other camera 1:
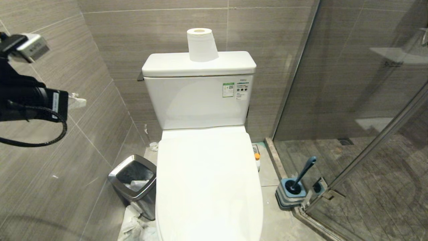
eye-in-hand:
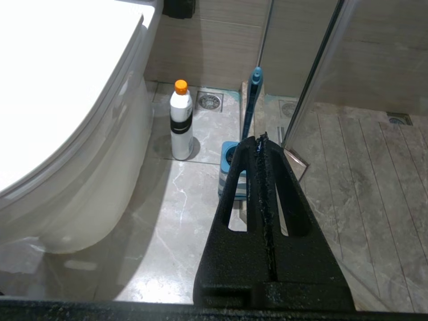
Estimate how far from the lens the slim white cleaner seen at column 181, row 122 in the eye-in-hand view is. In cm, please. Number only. 79.1
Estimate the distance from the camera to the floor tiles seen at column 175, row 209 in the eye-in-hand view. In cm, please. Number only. 82.1
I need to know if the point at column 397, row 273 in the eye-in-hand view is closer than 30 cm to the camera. no
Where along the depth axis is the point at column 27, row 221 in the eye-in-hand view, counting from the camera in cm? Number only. 44.0
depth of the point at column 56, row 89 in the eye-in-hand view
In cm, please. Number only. 44.8
